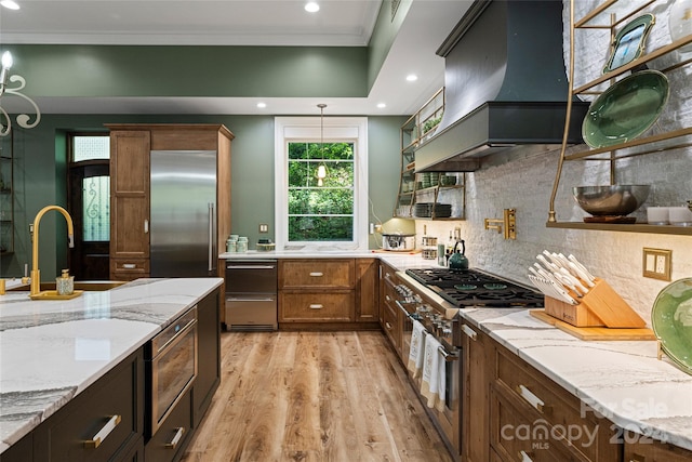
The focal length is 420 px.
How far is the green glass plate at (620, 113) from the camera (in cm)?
160.8
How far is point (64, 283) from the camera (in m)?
2.227
